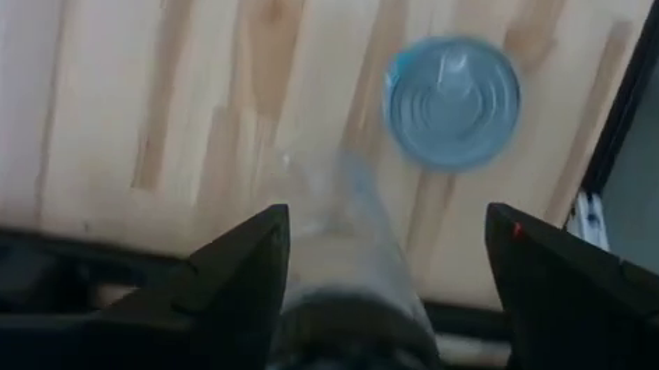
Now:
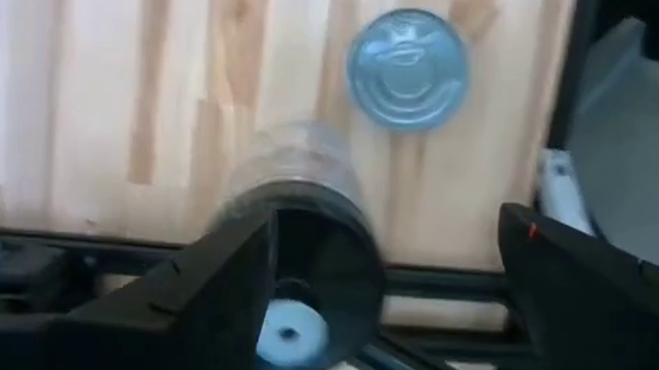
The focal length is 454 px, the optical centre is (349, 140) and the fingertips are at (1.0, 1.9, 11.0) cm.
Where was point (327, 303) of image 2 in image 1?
out of view
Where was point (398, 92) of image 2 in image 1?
[438, 127]
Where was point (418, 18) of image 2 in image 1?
[473, 51]
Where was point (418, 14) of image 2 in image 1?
[473, 47]
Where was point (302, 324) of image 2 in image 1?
out of view
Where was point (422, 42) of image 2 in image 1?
[473, 76]
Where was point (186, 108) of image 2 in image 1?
[202, 115]
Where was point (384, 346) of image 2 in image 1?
out of view
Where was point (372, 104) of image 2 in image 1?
[407, 133]
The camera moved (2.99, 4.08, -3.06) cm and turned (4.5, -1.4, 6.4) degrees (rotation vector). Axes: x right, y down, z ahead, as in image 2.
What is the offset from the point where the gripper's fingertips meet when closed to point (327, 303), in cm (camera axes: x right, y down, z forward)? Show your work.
In image 1: out of view, so can't triangulate
Estimated depth ≈ 14.6 cm
Right of the camera = (x − centre x) × depth ÷ focal length = (327 − 349) × 14.6 ÷ 454 = -0.7 cm
Down from the camera = (y − centre y) × depth ÷ focal length = (303 − 140) × 14.6 ÷ 454 = 5.2 cm
From the fingertips = (right, down, depth) − fingertips = (-0.7, 5.2, 14.6) − (1.0, 1.9, 11.0) = (-1.7, 3.3, 3.6) cm
Between the fingers? no
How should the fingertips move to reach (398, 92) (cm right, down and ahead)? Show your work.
In image 1: (438, 127)
Lens distortion: small
Corrected for the turn = (438, 127) rotated by (-4.5, 1.4, -6.4) degrees = (450, 152)
Shift in y = 152 − 92 = 60 px
Pixels from centre = 152 − 140 = 12 px
Depth = (focal length × move down − pixels from centre × move ahead) ÷ shift = (454 × 4.08 − 12 × (-3.06)) ÷ 60 = (1852.32 − (-36.72)) ÷ 60 = 1889.04 ÷ 60 = 31.5 cm
Right of the camera = (x − centre x) × depth ÷ focal length = (398 − 349) × 31.5 ÷ 454 = 3.4 cm
Down from the camera = (y − centre y) × depth ÷ focal length = (92 − 140) × 31.5 ÷ 454 = -3.3 cm
From the fingertips = (right, down, depth) − fingertips = (3.4, -3.3, 31.5) − (1.0, 1.9, 11.0) = (2.4, -5.2, 20.5) cm
Between the fingers? no
